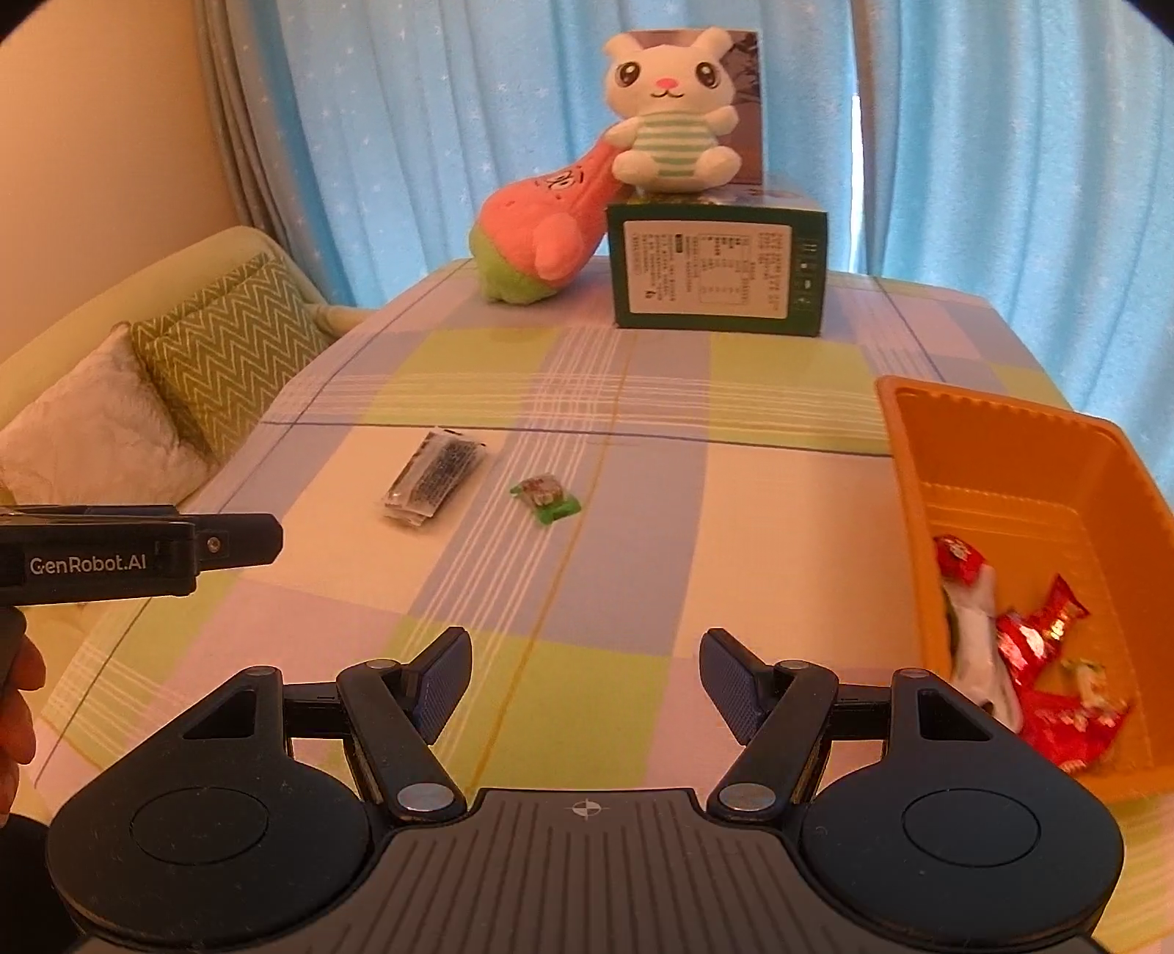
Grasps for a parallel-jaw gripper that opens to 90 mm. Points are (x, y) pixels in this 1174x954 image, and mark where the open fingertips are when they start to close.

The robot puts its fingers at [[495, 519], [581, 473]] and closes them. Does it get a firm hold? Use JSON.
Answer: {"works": true}

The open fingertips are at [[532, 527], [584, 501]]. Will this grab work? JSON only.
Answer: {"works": false, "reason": "slips"}

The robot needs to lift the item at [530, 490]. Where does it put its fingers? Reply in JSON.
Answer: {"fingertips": [[513, 513], [567, 479]]}

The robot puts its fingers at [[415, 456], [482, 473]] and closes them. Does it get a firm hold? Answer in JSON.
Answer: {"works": true}

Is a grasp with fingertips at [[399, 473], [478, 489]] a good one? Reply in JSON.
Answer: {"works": true}

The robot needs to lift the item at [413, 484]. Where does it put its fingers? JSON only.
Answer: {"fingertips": [[395, 473], [489, 484]]}

